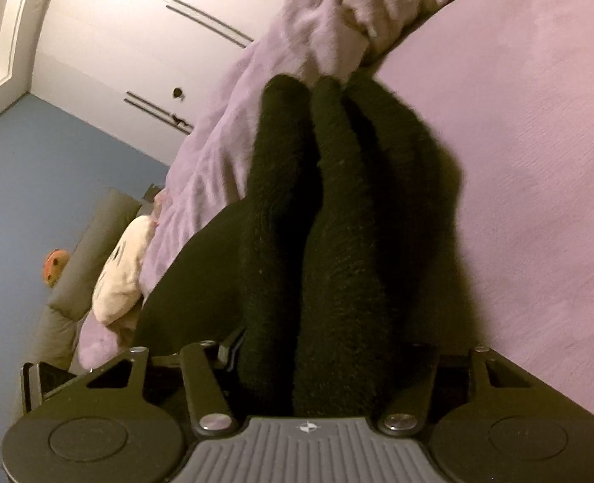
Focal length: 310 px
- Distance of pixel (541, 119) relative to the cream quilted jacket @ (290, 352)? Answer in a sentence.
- This photo doesn't show any cream quilted jacket.
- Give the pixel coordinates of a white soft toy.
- (124, 267)
